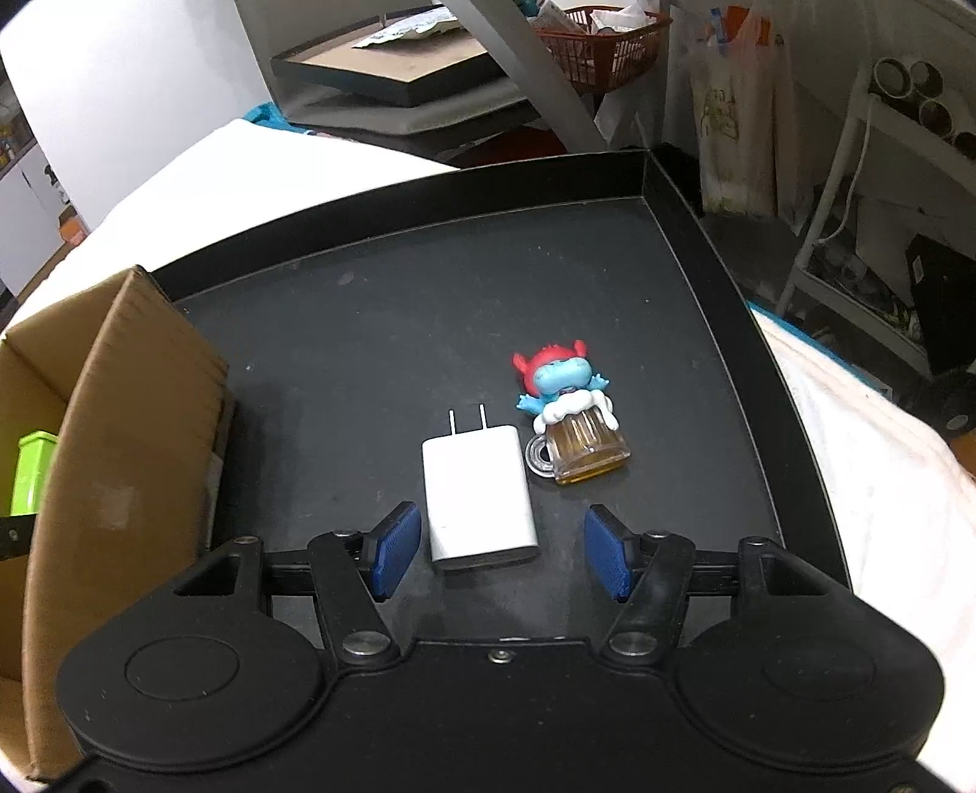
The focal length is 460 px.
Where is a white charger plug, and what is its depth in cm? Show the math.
Location: (474, 493)
Endpoints: (425, 494), (526, 479)
Size in the image = √((526 - 425)² + (494 - 479)²) = 102 px
Physical size ≈ 3.6 cm
Depth = focal length · physical size / size in the image = 460 · 3.6 / 102 = 16.2 cm
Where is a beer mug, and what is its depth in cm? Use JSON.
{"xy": [571, 421], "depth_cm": 16.4}
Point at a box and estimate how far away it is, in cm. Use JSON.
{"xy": [122, 427], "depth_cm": 11.8}
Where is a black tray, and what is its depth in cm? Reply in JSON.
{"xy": [427, 291], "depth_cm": 23.0}
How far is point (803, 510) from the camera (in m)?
0.134
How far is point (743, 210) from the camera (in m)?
0.448
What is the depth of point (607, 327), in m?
0.204
